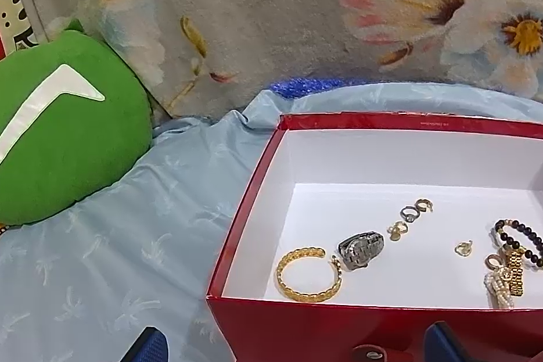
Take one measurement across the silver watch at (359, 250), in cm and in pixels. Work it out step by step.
Real span ≈ 4.3 cm
Edges: (341, 260), (383, 239)
Span in the image = sqrt((383 - 341)^2 + (260 - 239)^2) = 47 px
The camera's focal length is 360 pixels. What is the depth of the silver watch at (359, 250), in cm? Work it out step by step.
Distance from the camera = focal length * real span / span in the image = 360 * 4.3 / 47 = 32.9 cm
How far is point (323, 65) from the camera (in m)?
0.485
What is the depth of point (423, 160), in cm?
37.3
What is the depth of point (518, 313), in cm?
15.8
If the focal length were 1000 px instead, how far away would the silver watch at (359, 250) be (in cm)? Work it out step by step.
Distance from the camera = focal length * real span / span in the image = 1000 * 4.3 / 47 = 91.5 cm
